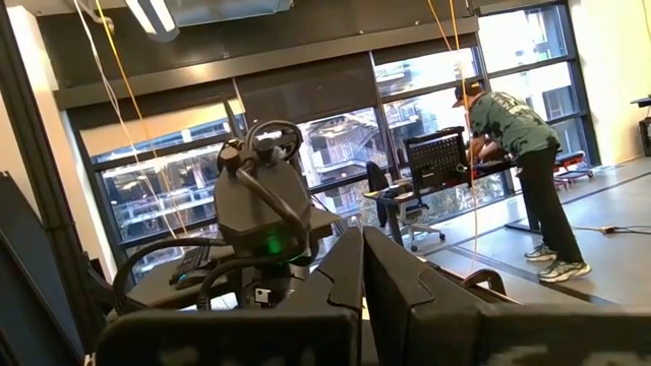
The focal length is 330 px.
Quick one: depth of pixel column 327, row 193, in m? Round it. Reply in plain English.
About 3.8m from the camera.

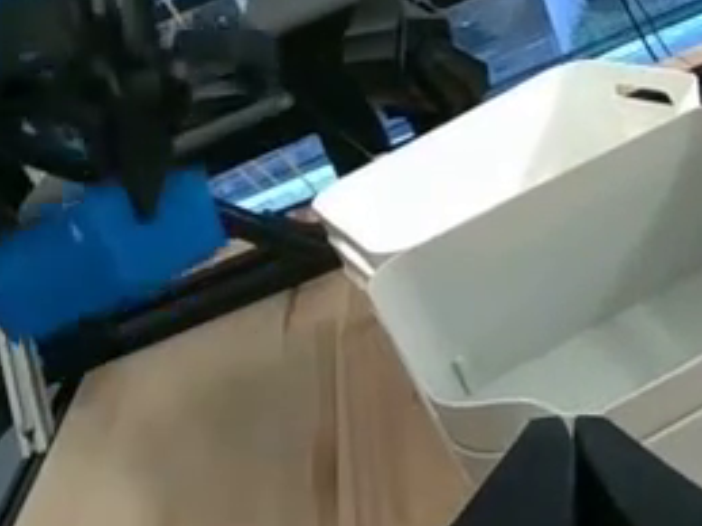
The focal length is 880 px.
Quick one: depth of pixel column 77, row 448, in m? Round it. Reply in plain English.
About 0.7m from the camera.

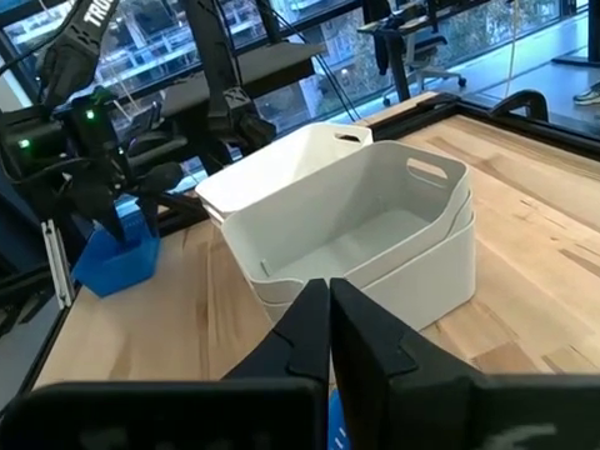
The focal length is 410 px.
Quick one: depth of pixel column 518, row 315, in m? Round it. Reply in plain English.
About 0.3m from the camera.

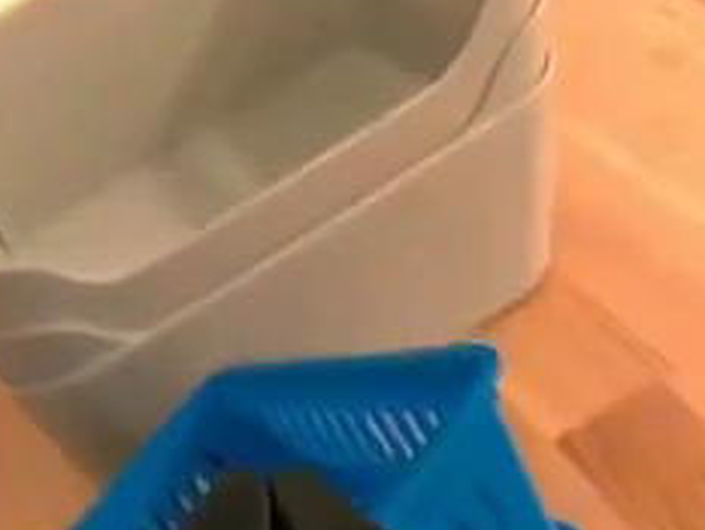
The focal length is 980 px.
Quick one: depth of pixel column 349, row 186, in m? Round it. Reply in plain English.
About 0.3m from the camera.

